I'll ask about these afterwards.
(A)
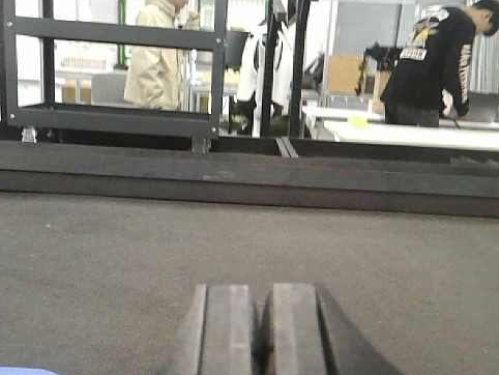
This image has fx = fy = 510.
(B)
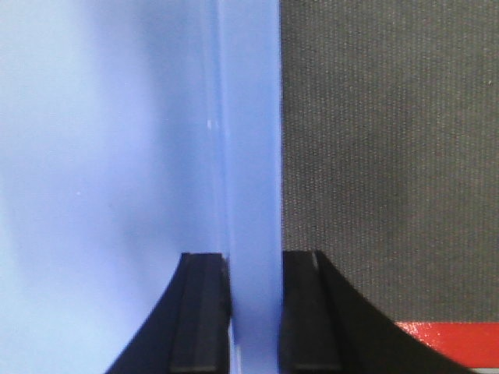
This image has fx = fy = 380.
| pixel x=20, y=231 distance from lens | 6 inches |
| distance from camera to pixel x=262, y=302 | 4 inches |
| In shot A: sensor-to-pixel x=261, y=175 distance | 36 inches |
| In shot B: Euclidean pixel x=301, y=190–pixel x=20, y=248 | 5 inches |
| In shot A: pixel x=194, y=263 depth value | 27 inches |
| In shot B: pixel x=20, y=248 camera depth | 6 inches |
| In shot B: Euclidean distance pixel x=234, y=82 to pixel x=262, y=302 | 2 inches |
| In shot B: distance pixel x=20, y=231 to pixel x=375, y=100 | 7 inches |
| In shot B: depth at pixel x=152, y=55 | 6 inches |
